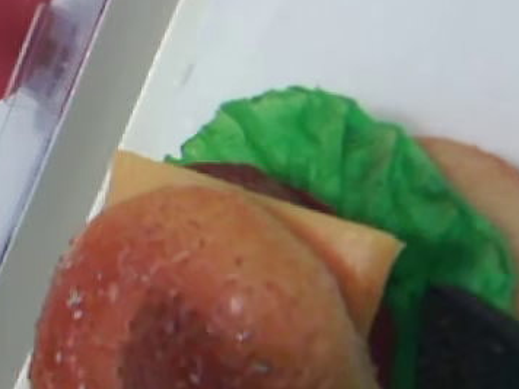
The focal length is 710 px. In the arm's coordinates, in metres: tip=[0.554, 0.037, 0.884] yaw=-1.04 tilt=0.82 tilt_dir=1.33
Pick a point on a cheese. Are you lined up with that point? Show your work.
Cheese: pixel (360, 254)
Spot straight below the gripper: (236, 325)
Offset right in the image ≈ 0.014 m
Offset up in the image ≈ 0.014 m
Image right, in the arm's axes = (cos(yaw), sin(yaw)) = (cos(-1.04), sin(-1.04)) = (0.506, -0.862)
Image up, in the arm's axes = (-sin(yaw), cos(yaw)) = (0.862, 0.506)
Move = offset right × image right + offset up × image up = 0.014 × (0.506, -0.862) + 0.014 × (0.862, 0.506) = (0.019, -0.005) m
Target = tip + move = (0.554, 0.037) + (0.019, -0.005) = (0.573, 0.032) m
Distance to move = √(0.019² + (-0.005)²) = 0.01965 m
Lined up (within 0.02 m)? 0.01965 < 0.02, so yes
